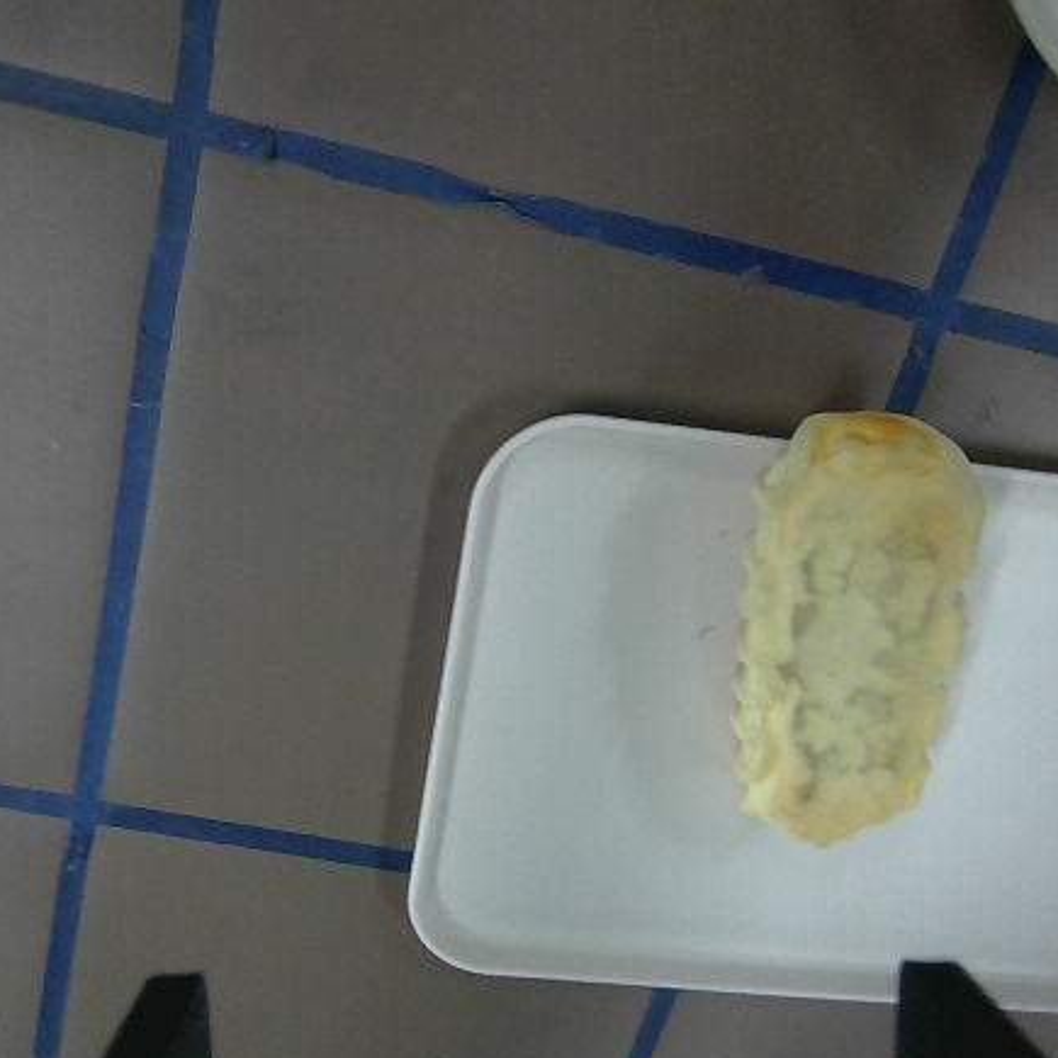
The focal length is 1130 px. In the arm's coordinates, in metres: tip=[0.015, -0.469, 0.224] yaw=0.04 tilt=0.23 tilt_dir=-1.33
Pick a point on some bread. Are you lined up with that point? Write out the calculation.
Bread: at (871, 499)
Going straight down, the gripper lands at: (465, 539)
Error right in the picture ~ 0.114 m
Error up in the picture ~ 0.020 m
Picture right, in the arm's axes = (cos(yaw), sin(yaw)) = (cos(0.04), sin(0.04)) = (0.999, 0.040)
Picture up, in the arm's axes = (-sin(yaw), cos(yaw)) = (-0.040, 0.999)
Move = error right * picture right + error up * picture up = 0.114 * (0.999, 0.040) + 0.020 * (-0.040, 0.999) = (0.113, 0.025) m
Target = tip + move = (0.015, -0.469) + (0.113, 0.025) = (0.128, -0.444) m
Length of the move = sqrt(0.113**2 + 0.025**2) = 0.116 m
Lined up (within 0.02 m)? 0.116 >= 0.02, so no
